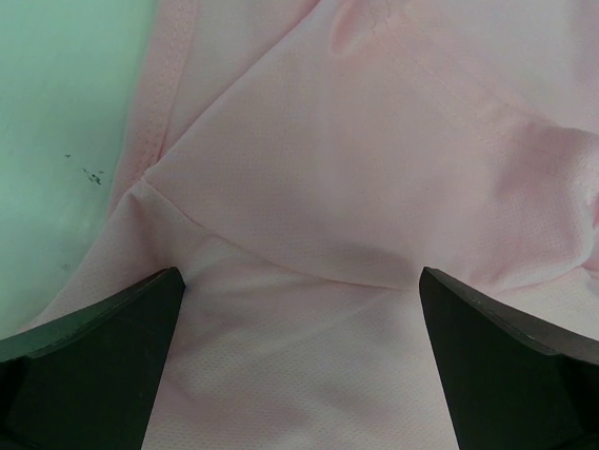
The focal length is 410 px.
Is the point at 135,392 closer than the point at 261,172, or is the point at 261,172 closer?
the point at 135,392

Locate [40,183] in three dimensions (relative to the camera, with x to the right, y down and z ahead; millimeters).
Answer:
(-89, -14, 141)

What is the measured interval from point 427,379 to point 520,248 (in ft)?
0.21

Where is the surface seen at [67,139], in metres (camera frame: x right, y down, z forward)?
(-0.080, -0.029, 0.143)

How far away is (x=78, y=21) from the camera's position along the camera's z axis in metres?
0.14

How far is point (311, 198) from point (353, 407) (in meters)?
0.08

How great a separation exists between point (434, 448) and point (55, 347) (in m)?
0.14

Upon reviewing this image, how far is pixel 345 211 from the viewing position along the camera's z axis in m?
0.15

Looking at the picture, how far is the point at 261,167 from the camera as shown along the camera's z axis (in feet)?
0.49

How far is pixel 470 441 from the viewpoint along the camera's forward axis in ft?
0.35

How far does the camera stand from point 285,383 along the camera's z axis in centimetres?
14.7

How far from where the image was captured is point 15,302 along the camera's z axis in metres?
0.14

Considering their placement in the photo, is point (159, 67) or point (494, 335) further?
point (159, 67)

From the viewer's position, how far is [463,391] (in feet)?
0.36

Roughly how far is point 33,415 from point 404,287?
4.90 inches

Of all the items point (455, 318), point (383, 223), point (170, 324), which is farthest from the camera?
point (383, 223)

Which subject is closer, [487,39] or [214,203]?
[214,203]

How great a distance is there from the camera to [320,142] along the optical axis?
6.10 inches

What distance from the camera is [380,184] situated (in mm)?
159

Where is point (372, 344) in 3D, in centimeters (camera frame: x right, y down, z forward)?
(2.7, 4.5, 15.5)

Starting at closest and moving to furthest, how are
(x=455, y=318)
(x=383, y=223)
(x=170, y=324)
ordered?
(x=455, y=318)
(x=170, y=324)
(x=383, y=223)

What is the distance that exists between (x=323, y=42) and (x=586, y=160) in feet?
0.40

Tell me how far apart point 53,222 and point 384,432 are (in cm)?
14.1
